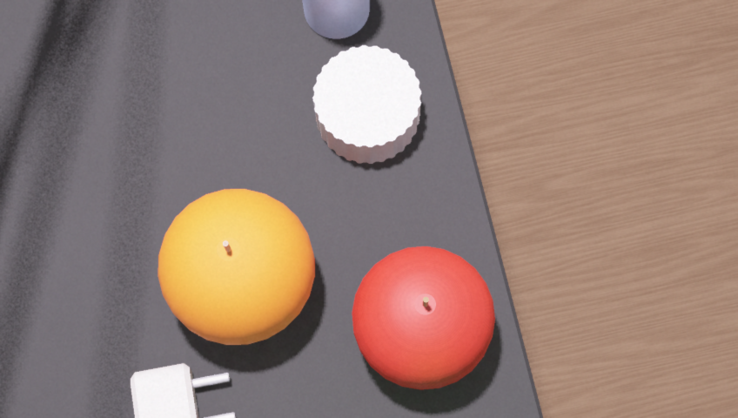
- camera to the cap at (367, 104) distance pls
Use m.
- Approximately 0.618 meters.
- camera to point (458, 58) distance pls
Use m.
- Approximately 1.416 meters.
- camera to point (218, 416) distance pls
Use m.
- Approximately 0.595 meters.
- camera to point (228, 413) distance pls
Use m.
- Approximately 0.597 meters.
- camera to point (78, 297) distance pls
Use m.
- Approximately 0.620 meters.
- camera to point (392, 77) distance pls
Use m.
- Approximately 0.621 meters.
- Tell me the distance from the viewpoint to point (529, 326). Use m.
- Approximately 1.333 meters.
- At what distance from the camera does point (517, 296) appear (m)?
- Approximately 1.342 meters.
